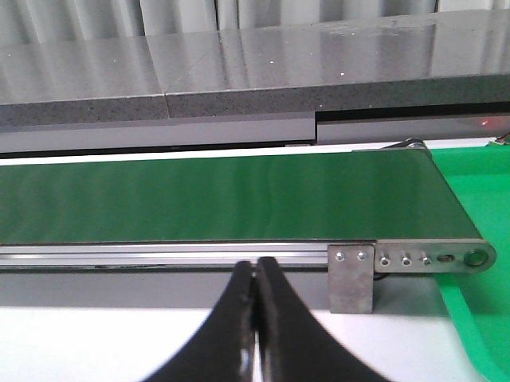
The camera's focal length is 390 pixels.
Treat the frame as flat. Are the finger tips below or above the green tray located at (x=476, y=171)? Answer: below
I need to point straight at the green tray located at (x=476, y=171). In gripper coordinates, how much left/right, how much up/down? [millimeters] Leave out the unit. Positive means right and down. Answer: 263, 79
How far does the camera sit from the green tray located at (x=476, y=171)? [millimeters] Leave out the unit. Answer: 464
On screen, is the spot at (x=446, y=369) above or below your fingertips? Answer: below
